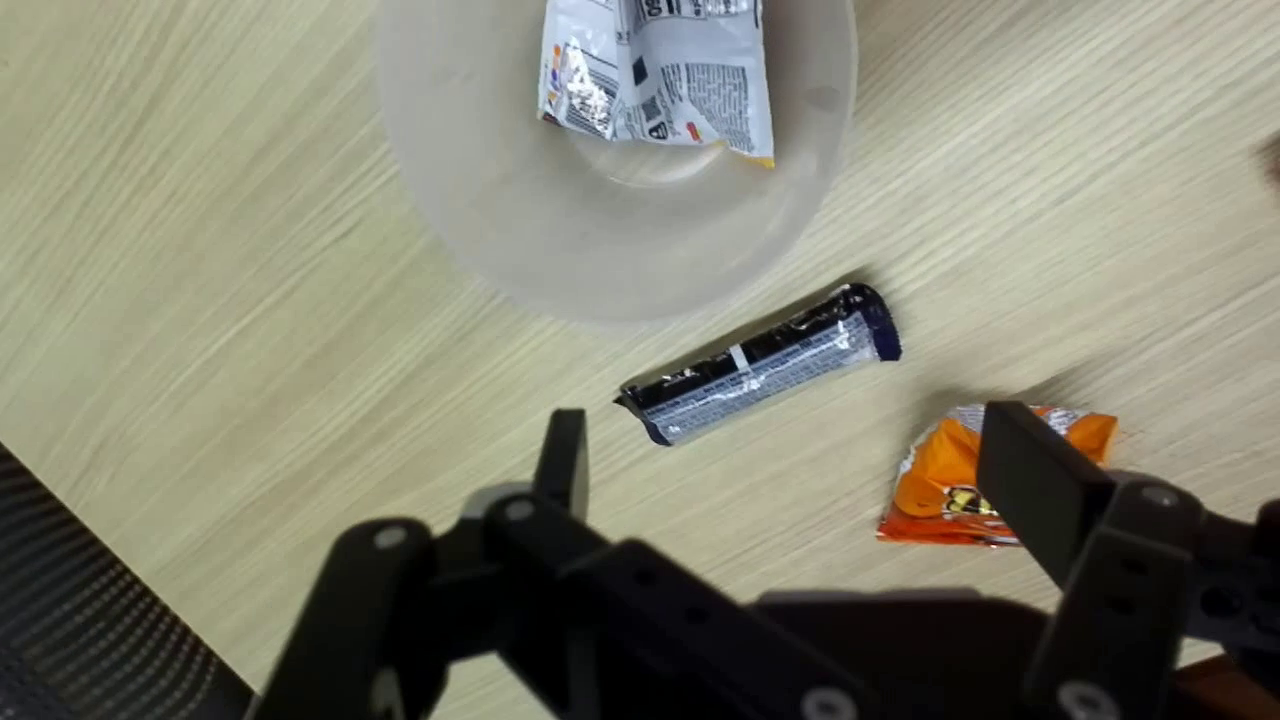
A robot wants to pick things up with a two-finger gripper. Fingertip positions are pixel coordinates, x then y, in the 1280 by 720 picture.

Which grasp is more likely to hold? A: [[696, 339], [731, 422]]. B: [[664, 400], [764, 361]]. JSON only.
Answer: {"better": "A", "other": "too_narrow"}

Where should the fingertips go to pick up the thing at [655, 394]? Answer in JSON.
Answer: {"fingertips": [[725, 322], [771, 405]]}

